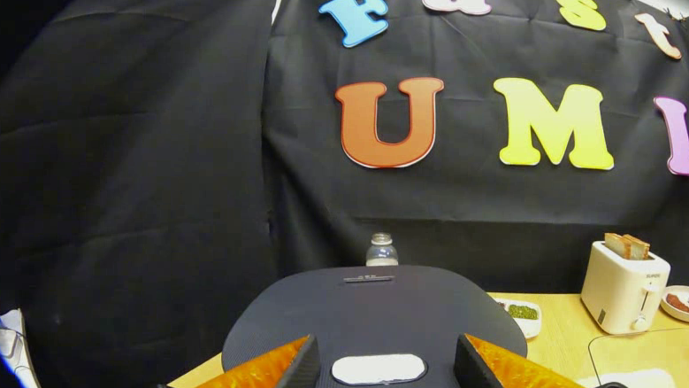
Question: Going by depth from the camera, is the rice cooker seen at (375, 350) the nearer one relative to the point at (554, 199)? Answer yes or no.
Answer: yes

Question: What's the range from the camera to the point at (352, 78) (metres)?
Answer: Somewhere near 0.832m.

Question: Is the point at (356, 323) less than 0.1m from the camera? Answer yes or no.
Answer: no

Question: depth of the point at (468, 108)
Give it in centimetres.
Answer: Close to 70.5cm.

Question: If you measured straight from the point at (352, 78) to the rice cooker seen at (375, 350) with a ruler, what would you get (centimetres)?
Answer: Around 86.3cm.

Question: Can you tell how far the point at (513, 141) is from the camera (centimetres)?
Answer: Estimated at 65.9cm.

